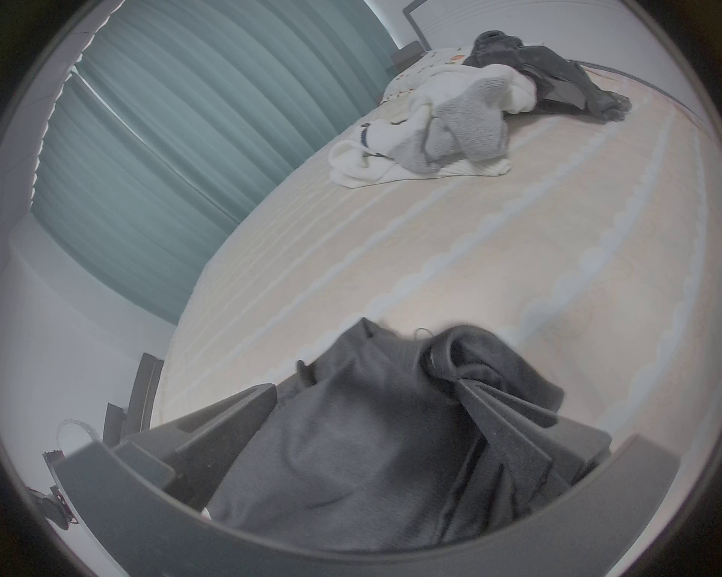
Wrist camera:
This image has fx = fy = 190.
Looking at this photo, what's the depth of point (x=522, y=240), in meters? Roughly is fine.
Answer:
0.11
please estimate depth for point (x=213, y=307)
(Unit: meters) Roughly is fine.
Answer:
0.46
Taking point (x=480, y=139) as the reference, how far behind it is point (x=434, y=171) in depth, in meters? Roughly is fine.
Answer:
0.07
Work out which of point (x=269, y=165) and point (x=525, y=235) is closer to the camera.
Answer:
point (x=525, y=235)
